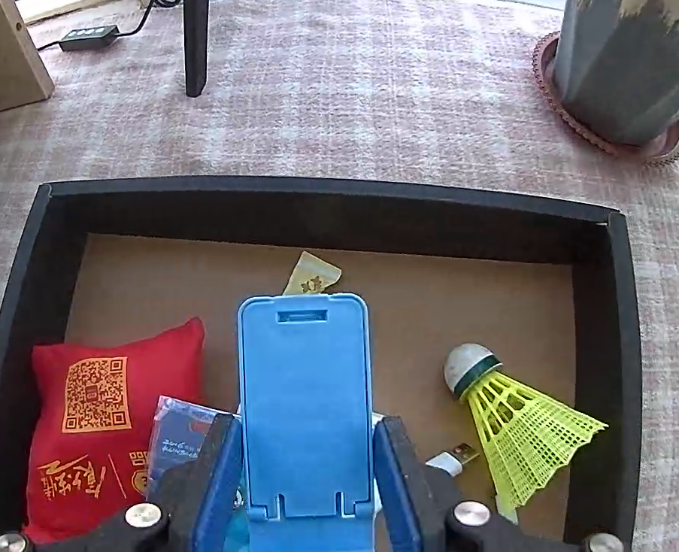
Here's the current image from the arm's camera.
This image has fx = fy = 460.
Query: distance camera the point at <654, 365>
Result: 221mm
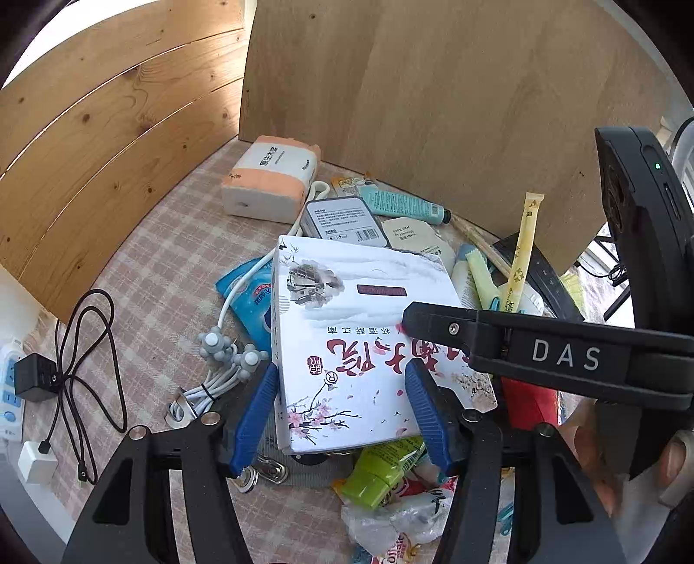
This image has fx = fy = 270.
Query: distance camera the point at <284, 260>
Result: 133mm
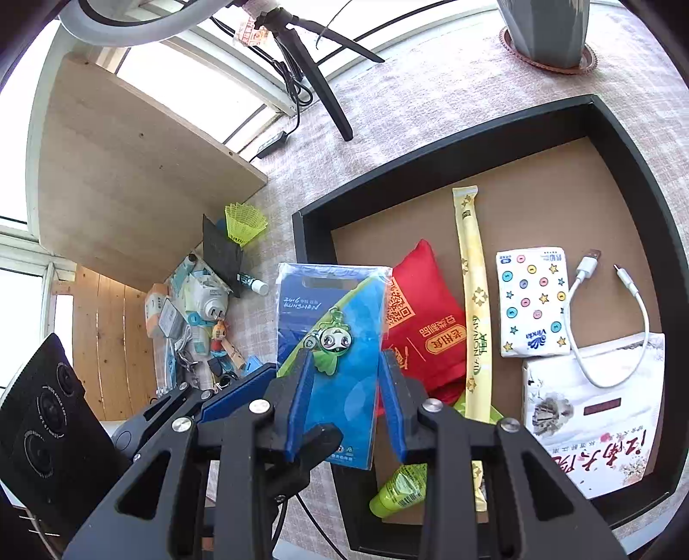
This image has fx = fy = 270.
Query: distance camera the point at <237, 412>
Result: 72mm
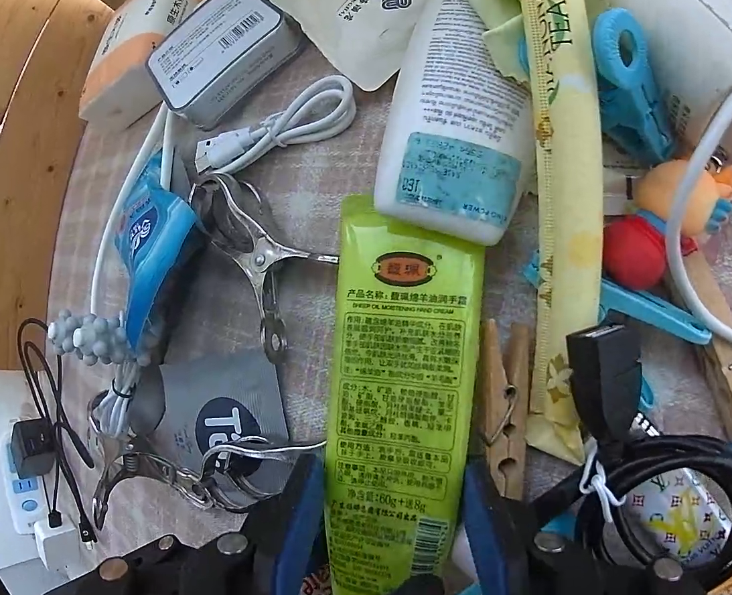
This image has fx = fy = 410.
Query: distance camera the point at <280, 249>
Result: 146mm
